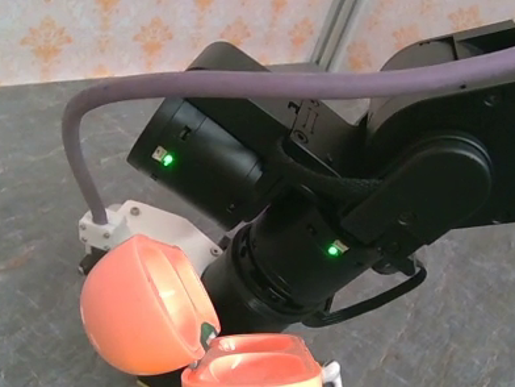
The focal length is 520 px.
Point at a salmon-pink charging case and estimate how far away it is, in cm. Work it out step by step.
Position in the image: (149, 319)
Edge pixels: (112, 249), (177, 368)
Apparent size = sqrt((177 - 112)**2 + (368 - 249)**2) = 136 px
Physical size ~ 2.0 cm
Distance = focal length * physical size / apparent size = 520 * 2.0 / 136 = 7.6 cm
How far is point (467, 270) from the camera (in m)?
0.574
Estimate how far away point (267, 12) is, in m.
0.779
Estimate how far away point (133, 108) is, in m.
0.609
